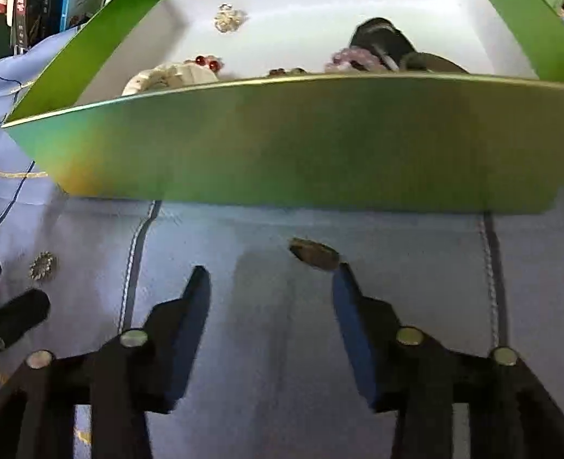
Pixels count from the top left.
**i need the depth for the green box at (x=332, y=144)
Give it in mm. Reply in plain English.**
Close to 108 millimetres.

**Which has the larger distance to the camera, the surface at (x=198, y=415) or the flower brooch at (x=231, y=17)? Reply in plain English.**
The flower brooch at (x=231, y=17), it's more distant.

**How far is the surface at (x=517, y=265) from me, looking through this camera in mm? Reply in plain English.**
The surface at (x=517, y=265) sits about 117 millimetres away.

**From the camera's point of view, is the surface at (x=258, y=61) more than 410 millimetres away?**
no

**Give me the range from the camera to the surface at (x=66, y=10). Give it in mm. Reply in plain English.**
250 millimetres, roughly.

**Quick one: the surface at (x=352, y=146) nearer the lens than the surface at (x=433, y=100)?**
no

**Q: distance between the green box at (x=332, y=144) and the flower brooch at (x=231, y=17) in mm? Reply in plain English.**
Approximately 205 millimetres.

